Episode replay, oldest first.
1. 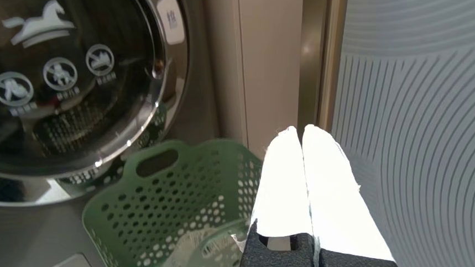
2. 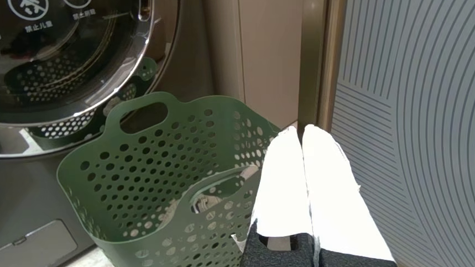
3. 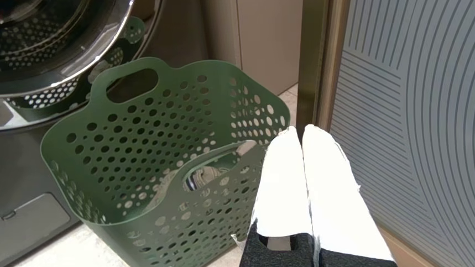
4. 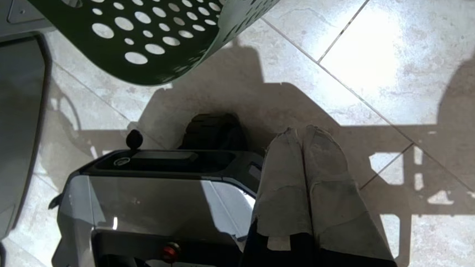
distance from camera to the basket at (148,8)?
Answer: 412 mm.
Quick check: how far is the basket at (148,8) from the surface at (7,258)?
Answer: 1080 mm.
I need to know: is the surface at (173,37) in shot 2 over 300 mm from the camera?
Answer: Yes.
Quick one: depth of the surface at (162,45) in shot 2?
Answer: 748 mm.
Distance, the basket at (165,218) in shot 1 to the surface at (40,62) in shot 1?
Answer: 447 mm.
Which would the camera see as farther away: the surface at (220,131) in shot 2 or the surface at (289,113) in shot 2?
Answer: The surface at (289,113) in shot 2.
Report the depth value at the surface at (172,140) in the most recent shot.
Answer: 724 mm.
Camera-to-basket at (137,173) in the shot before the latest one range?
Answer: 797 mm.
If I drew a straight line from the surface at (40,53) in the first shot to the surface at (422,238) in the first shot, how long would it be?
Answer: 704 mm.
